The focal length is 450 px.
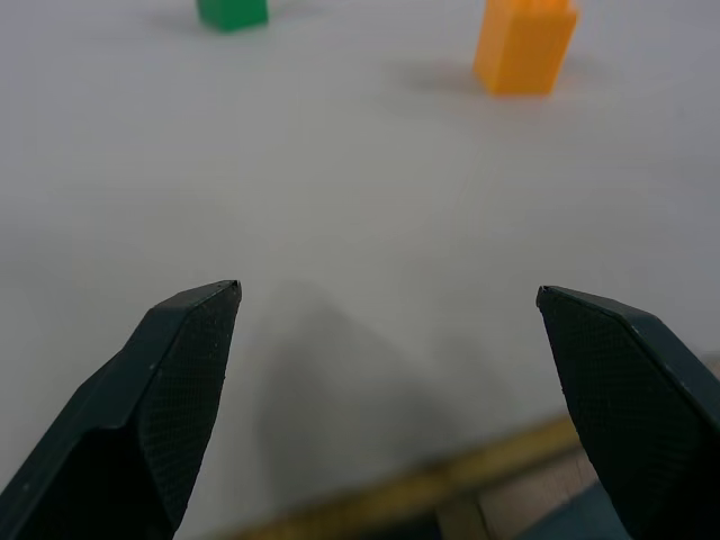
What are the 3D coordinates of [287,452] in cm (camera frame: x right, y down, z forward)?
(-1.7, 4.1, 10.1)

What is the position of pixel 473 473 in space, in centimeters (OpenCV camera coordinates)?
(2.6, 4.7, 10.3)

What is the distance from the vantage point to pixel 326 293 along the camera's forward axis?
12.9cm

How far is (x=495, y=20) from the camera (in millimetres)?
210

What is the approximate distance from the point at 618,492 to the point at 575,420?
0.015m

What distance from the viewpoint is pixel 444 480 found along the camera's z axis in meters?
0.102

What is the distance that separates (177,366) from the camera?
0.067 metres

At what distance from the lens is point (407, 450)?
10.5 centimetres

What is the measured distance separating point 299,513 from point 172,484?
38 millimetres

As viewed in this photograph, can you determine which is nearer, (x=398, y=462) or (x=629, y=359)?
(x=629, y=359)

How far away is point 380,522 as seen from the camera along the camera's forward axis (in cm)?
9.5

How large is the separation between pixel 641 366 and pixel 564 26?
189 mm

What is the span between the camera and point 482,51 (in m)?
0.224

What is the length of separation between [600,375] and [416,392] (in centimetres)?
4.6

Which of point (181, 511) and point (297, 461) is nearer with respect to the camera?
point (181, 511)

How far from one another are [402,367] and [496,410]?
2.6 centimetres

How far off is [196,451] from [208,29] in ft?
0.872

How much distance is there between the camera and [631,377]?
6.9cm

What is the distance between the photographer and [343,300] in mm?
128

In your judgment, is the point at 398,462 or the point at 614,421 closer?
the point at 614,421

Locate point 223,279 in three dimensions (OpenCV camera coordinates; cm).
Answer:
(-3.9, 0.2, 12.8)
